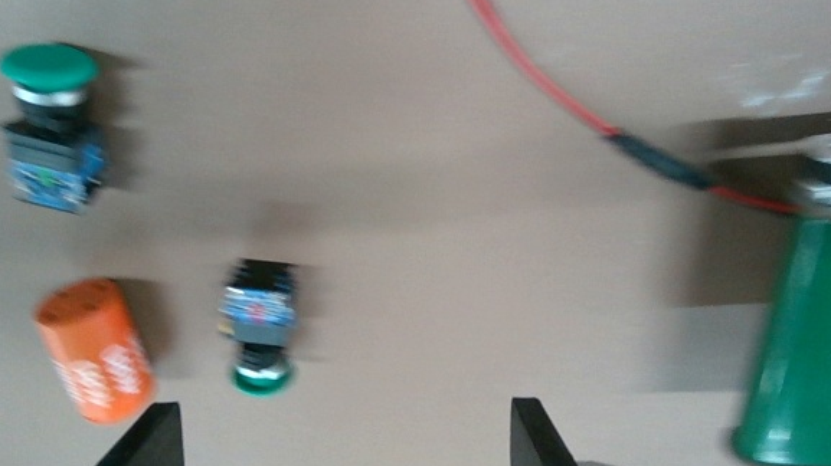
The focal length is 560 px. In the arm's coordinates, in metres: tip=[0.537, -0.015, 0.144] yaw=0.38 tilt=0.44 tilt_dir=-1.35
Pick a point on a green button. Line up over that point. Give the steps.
Green button: at (45, 69)
Going straight down, the gripper lands at: (384, 176)
Error right in the picture ≈ -0.152 m
Error up in the picture ≈ 0.065 m
Picture right, in the arm's axes = (cos(yaw), sin(yaw)) = (cos(0.38), sin(0.38)) = (0.929, 0.371)
Picture up, in the arm's axes = (-sin(yaw), cos(yaw)) = (-0.371, 0.929)
Move = error right × picture right + error up × picture up = -0.152 × (0.929, 0.371) + 0.065 × (-0.371, 0.929) = (-0.165, 0.004) m
Goal = tip + move = (0.537, -0.015) + (-0.165, 0.004) = (0.372, -0.011) m
Length of the move = √((-0.165)² + 0.004²) = 0.165 m
Already lined up (within 0.02 m)? 0.165 ≥ 0.02, so no
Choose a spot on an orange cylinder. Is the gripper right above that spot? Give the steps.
Orange cylinder: at (84, 321)
Going straight down, the gripper lands at: (384, 176)
Error right in the picture ≈ -0.168 m
Error up in the picture ≈ -0.075 m
Picture right, in the arm's axes = (cos(yaw), sin(yaw)) = (cos(0.38), sin(0.38)) = (0.929, 0.371)
Picture up, in the arm's axes = (-sin(yaw), cos(yaw)) = (-0.371, 0.929)
Move = error right × picture right + error up × picture up = -0.168 × (0.929, 0.371) + (-0.075) × (-0.371, 0.929) = (-0.128, -0.132) m
Goal = tip + move = (0.537, -0.015) + (-0.128, -0.132) = (0.409, -0.147) m
Length of the move = √((-0.128)² + (-0.132)²) = 0.184 m
Lined up (within 0.02 m)? 0.184 ≥ 0.02, so no
